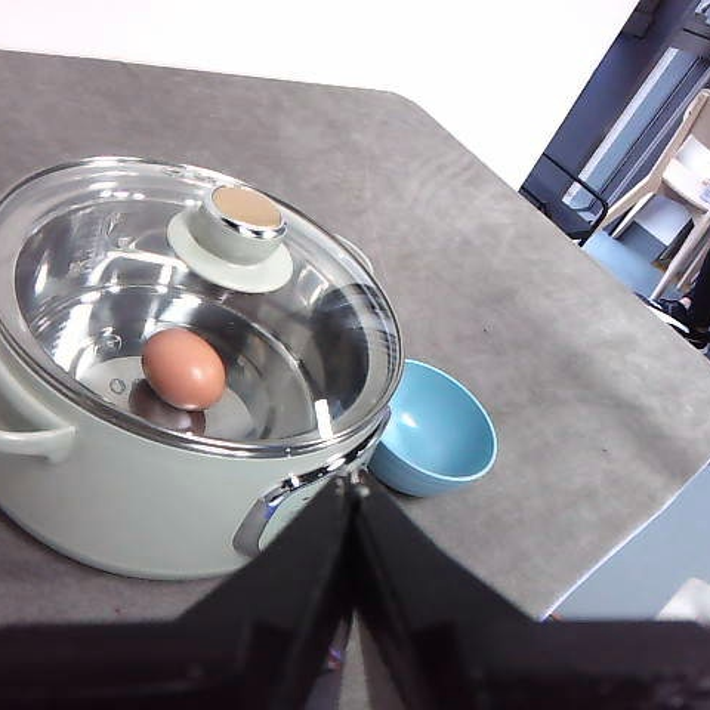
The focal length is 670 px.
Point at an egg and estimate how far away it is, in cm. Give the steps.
Location: (184, 369)
Edge pixels: (144, 369), (224, 369)
Size in pixels = 224 - 144 = 80 px
Actual size ≈ 4.7 cm
Depth = focal length · actual size / size in pixels = 670 · 4.7 / 80 = 39.4 cm
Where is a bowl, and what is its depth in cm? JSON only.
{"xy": [437, 447], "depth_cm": 54.4}
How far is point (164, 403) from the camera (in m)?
0.411
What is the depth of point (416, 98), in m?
1.270
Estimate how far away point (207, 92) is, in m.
0.881
